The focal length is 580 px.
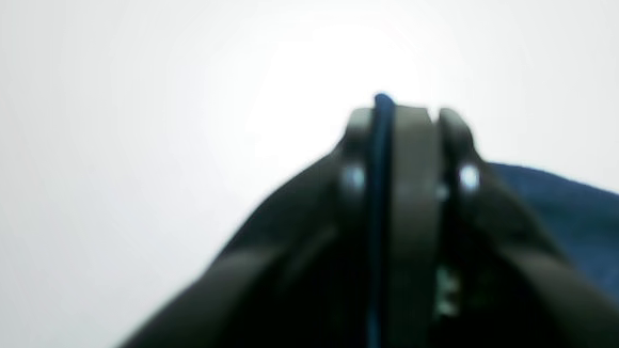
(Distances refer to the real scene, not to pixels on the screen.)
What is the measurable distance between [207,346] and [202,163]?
9.0 centimetres

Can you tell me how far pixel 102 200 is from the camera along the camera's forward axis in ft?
0.499

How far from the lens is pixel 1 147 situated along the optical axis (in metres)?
0.155

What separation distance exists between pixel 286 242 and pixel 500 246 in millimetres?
32

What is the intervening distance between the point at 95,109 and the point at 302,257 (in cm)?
9.2

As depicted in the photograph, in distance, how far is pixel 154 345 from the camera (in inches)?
2.66

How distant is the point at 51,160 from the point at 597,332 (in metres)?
0.133

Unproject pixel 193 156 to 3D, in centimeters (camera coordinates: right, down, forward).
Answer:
(-2.9, -0.4, 15.4)

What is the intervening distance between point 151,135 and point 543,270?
0.354 feet

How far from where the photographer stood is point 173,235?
0.150 m

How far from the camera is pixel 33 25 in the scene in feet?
0.527

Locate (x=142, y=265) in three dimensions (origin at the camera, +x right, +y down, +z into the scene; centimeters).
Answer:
(-4.0, 2.2, 14.9)

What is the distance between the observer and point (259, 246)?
0.087m

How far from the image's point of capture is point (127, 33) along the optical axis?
0.161 m

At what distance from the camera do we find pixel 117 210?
0.497 feet

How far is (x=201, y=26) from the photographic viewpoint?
161 mm

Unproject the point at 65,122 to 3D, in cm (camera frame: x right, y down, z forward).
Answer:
(-6.0, -1.3, 15.6)
